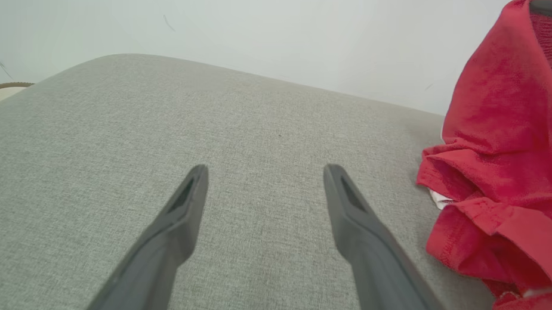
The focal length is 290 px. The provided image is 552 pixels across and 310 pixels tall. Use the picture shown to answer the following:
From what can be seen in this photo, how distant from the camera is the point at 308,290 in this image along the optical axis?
0.565 ft

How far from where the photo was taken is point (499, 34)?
244 millimetres

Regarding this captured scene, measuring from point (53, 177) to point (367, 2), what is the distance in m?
0.56

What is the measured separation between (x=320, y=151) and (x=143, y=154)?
159mm

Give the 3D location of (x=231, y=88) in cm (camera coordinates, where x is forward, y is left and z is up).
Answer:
(37.0, 5.8, 8.6)

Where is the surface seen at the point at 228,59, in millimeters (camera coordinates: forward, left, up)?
(606, 100, 202)

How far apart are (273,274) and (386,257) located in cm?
12.1

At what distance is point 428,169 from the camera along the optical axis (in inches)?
10.13

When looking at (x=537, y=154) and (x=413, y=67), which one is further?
(x=413, y=67)

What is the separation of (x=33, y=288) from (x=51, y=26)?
0.68 m

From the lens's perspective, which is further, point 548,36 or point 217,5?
point 217,5

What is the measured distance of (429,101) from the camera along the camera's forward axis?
0.62m

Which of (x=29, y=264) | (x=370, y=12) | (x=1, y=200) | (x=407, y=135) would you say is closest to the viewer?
(x=29, y=264)

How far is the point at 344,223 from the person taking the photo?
82 mm

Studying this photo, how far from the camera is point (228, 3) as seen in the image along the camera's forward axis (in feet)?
1.82

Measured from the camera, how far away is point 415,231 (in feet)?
0.72

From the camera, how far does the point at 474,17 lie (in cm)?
53.4

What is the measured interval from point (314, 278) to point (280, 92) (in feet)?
0.87

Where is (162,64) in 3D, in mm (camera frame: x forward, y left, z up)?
(415, 167, 133)

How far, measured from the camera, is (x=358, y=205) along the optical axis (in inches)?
3.44

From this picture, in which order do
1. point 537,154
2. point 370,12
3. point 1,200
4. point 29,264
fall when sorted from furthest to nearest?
point 370,12 → point 537,154 → point 1,200 → point 29,264

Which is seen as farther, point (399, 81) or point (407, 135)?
point (399, 81)

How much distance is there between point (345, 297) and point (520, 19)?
0.823 ft
